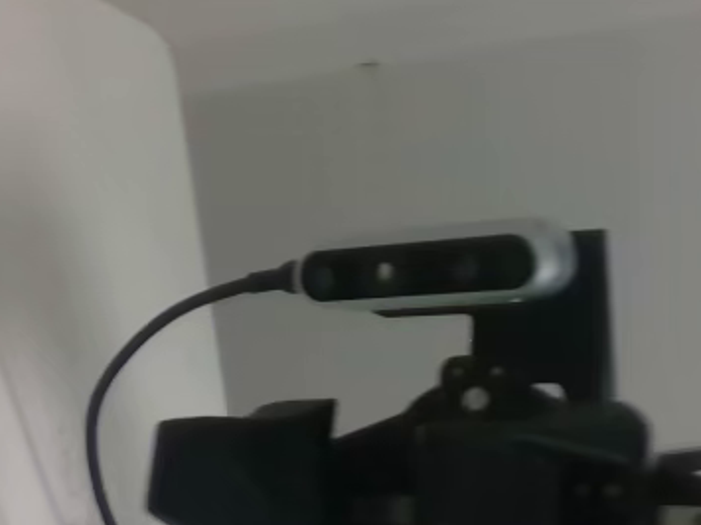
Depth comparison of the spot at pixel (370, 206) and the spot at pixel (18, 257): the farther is the spot at pixel (370, 206).
